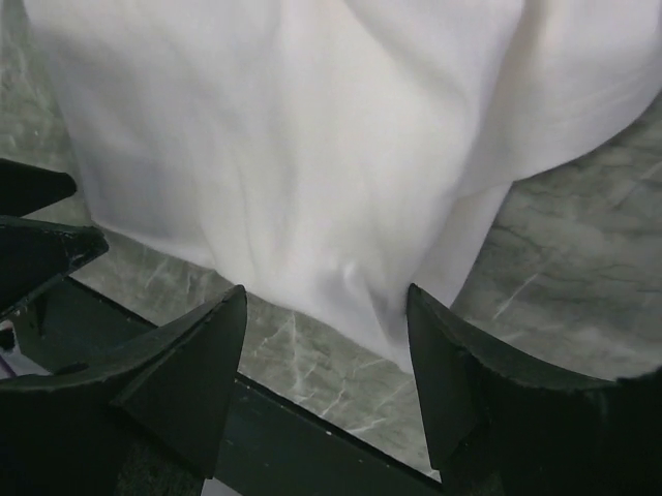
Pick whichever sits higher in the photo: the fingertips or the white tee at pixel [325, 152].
The white tee at pixel [325, 152].

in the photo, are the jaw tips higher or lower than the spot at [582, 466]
Higher.

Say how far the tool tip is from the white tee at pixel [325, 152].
About 2.4 in.

